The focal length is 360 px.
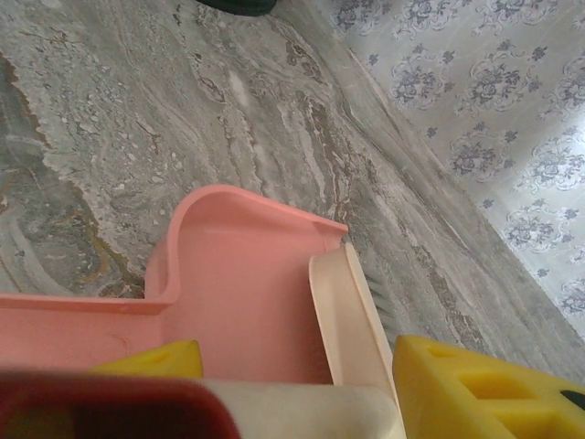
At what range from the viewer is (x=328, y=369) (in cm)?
18.3

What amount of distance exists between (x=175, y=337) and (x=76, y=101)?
121mm

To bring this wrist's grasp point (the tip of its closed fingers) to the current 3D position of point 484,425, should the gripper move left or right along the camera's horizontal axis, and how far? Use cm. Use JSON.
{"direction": "right", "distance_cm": 2.8}

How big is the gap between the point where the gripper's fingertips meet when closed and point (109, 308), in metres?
0.056

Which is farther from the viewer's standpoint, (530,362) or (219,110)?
(530,362)

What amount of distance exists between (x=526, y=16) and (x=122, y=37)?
38.1 cm

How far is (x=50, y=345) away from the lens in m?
0.092

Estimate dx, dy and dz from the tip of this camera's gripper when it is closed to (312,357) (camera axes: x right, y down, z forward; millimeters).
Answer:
(8, 34, 88)

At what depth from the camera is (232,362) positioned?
0.153 m

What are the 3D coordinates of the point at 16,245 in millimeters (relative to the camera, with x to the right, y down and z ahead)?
(-98, 9, 125)

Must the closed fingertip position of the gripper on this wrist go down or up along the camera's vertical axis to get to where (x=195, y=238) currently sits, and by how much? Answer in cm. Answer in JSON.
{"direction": "up", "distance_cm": 2.7}

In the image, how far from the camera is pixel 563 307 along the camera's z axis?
0.465 metres

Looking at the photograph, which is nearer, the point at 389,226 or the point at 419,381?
the point at 419,381

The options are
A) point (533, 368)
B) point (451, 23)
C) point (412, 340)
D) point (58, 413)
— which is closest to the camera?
point (58, 413)

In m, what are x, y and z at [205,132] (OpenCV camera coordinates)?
(-0.053, -0.052, 0.213)

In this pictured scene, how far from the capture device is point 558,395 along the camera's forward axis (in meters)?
0.062

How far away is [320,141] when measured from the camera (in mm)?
292

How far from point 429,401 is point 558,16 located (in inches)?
16.95

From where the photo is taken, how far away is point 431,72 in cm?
41.8

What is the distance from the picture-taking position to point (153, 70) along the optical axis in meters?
0.210

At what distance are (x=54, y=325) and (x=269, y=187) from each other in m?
0.148

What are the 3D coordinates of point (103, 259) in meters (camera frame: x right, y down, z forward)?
(-0.076, 0.016, 0.141)

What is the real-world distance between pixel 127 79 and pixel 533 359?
41.7cm

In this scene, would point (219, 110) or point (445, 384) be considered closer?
point (445, 384)

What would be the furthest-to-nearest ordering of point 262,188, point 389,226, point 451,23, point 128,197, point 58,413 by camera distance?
point 451,23
point 389,226
point 262,188
point 128,197
point 58,413

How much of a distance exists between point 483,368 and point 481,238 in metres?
0.389

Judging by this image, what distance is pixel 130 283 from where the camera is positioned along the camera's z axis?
0.143 m
